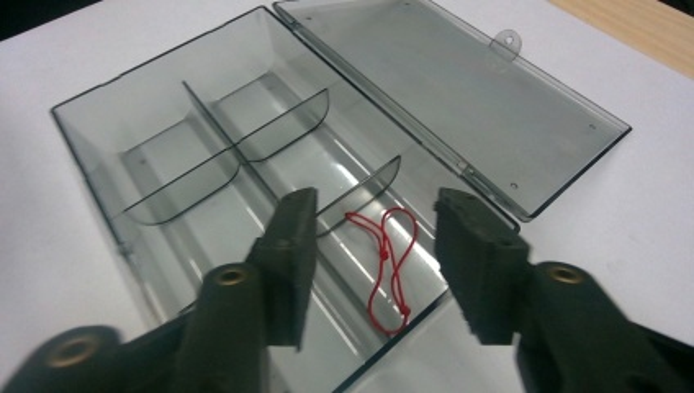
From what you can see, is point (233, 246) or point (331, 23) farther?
point (331, 23)

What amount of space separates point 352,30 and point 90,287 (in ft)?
0.73

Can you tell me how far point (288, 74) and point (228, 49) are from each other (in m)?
0.04

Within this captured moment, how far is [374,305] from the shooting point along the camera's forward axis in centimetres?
15.9

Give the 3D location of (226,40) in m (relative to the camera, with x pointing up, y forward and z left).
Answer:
(0.088, 0.197, 0.066)

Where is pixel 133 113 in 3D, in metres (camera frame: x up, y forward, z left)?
(0.046, 0.195, 0.117)

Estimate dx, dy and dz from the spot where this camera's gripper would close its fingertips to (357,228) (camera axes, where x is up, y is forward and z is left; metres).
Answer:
(-0.007, 0.065, 0.003)

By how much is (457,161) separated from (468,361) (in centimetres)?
8.3

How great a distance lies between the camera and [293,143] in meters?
0.20

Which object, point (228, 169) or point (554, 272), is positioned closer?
point (554, 272)

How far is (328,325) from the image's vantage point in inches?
6.17

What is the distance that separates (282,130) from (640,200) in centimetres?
18.9

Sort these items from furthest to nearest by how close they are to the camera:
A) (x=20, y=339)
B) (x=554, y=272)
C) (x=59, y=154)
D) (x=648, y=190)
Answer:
(x=59, y=154)
(x=648, y=190)
(x=20, y=339)
(x=554, y=272)

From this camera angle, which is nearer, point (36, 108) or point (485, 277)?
point (485, 277)

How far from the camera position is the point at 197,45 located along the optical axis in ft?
0.61

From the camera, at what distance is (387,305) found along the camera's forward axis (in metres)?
0.16

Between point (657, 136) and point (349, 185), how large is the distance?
6.92 inches

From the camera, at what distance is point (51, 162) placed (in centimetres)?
20.9

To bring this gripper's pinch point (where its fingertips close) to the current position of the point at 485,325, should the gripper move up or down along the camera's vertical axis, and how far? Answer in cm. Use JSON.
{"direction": "down", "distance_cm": 2.0}

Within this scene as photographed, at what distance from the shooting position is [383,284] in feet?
0.54

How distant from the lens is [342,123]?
8.13 inches

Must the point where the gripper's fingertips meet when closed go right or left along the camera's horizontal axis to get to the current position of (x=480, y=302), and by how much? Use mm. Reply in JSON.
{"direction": "right", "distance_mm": 20}

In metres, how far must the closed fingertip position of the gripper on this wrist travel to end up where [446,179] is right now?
0.06

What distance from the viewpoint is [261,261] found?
0.07 meters

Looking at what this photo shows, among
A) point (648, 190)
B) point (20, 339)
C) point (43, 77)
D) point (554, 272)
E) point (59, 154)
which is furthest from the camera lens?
point (43, 77)

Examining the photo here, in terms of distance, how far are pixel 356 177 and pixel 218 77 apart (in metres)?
0.11

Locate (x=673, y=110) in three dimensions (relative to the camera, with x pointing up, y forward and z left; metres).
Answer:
(0.051, 0.207, -0.192)
